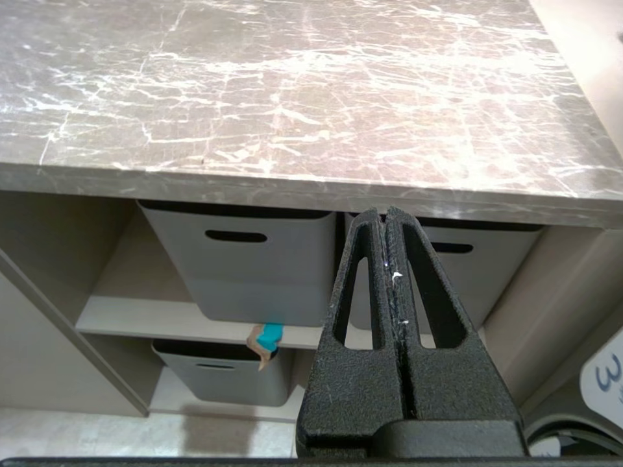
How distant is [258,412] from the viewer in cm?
107.6

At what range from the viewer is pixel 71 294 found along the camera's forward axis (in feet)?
2.486

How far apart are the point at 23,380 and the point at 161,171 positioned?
0.831m

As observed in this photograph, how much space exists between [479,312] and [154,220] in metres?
0.502

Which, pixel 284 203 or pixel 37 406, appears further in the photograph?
pixel 37 406

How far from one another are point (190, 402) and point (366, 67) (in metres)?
0.935

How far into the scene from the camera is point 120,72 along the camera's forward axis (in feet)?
1.667

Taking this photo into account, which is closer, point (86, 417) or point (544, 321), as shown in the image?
point (544, 321)

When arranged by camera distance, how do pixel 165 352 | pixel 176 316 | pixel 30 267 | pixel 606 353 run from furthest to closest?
pixel 165 352 > pixel 176 316 > pixel 30 267 > pixel 606 353

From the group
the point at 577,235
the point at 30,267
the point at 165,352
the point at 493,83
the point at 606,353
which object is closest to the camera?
the point at 606,353

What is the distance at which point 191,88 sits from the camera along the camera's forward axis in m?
0.482

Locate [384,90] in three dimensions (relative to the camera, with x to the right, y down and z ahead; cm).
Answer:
(8.3, -16.2, 47.1)

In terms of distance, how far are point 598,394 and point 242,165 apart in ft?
1.312

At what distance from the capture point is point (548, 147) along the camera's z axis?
39.7 centimetres

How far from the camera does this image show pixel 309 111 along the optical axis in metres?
0.446

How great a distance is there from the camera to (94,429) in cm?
109.2

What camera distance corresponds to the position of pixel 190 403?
42.86 inches

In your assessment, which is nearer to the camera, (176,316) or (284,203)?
(284,203)

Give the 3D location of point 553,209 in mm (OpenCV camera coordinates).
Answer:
(222, -22, 368)

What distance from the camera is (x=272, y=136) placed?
0.418 meters

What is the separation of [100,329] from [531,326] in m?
0.707

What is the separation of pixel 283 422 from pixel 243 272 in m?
0.623

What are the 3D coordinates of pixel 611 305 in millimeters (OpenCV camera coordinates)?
(339, 81, 444)
